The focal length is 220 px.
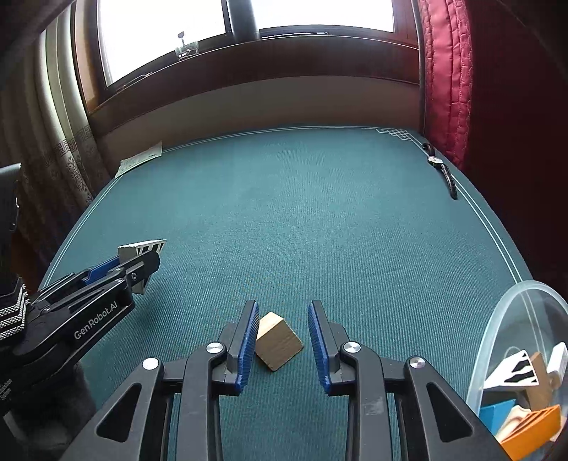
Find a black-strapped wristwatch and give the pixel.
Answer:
[442,170]

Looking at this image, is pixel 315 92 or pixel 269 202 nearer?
pixel 269 202

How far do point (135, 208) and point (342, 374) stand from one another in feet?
1.22

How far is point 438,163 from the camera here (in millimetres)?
274

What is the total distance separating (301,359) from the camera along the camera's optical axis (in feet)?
0.45

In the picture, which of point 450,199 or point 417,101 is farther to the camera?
point 417,101

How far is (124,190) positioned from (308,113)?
456 millimetres

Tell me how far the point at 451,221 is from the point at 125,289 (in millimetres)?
315

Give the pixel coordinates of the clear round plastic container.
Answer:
[497, 319]

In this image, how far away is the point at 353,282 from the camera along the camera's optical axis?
174 mm

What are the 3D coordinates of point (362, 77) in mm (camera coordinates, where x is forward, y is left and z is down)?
(377, -184, -411)

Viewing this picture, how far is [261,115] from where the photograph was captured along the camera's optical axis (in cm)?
46.5

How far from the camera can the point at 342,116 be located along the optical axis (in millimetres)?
453

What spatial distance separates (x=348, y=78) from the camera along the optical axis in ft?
1.27

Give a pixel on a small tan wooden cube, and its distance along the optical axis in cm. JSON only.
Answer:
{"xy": [278, 339], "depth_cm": 12.8}

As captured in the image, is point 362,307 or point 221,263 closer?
point 362,307

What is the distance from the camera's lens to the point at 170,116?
17.99 inches

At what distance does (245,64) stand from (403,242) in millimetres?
515

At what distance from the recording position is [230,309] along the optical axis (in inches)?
6.70

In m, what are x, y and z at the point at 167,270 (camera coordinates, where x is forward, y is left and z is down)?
(0.204, 0.123, 0.021)
